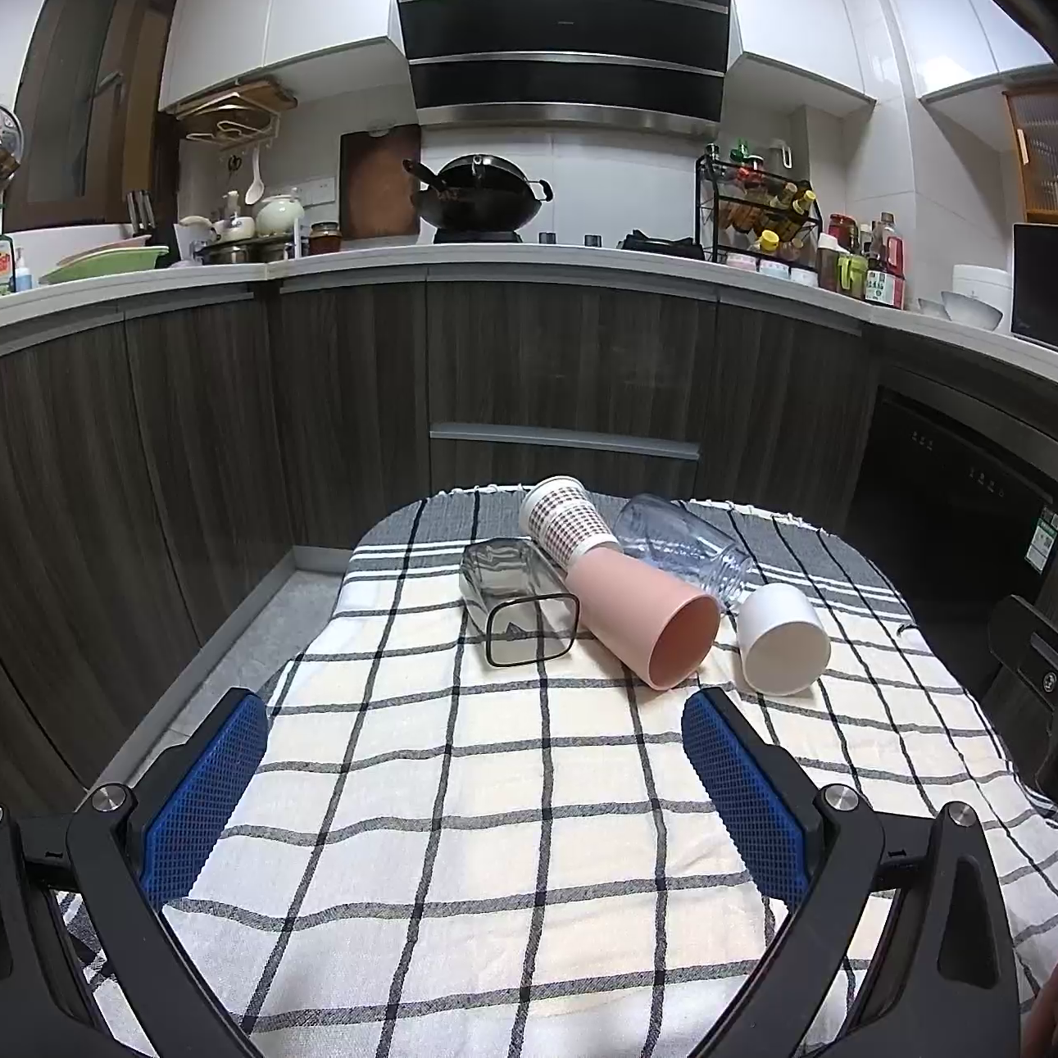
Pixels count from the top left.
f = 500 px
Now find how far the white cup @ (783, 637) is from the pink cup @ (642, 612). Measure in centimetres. 10.6 cm
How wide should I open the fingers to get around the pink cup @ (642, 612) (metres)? 0.066 m
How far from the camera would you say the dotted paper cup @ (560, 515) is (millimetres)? 454 mm
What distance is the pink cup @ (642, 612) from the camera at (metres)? 0.313 m
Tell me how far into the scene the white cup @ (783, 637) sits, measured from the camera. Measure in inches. 11.6 in
